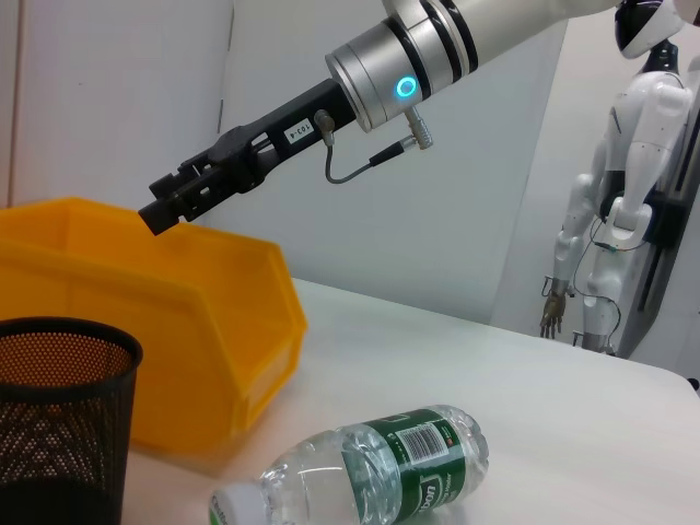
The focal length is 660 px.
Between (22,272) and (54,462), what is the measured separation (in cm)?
16.1

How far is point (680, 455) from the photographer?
1.869 feet

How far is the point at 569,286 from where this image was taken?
8.107ft

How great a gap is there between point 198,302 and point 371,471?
0.14 meters

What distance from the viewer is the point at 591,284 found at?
1.91m

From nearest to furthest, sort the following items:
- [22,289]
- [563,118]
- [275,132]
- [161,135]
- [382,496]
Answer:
1. [382,496]
2. [22,289]
3. [275,132]
4. [161,135]
5. [563,118]

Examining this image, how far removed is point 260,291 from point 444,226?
372 millimetres

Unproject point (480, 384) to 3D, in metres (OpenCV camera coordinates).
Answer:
(0.132, 0.114, 0.639)

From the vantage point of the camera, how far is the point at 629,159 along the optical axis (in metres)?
1.83

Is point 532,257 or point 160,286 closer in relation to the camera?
point 160,286

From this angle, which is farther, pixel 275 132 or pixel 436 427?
pixel 275 132

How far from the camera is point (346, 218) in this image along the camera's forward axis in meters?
0.86

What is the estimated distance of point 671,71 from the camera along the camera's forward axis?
6.417 ft

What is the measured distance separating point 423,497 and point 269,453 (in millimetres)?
121

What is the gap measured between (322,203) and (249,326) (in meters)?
0.36

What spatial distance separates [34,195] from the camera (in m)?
0.53

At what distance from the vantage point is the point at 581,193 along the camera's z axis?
239.5 cm

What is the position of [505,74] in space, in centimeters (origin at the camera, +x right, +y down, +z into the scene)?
(18.9, -22.1, 77.8)

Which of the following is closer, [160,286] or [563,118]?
[160,286]

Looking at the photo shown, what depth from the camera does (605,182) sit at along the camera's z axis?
2.06m

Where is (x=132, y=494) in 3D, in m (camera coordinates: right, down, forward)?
(-0.122, 0.134, 0.391)

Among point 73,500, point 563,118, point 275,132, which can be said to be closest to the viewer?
point 73,500

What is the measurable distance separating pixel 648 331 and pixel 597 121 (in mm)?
911
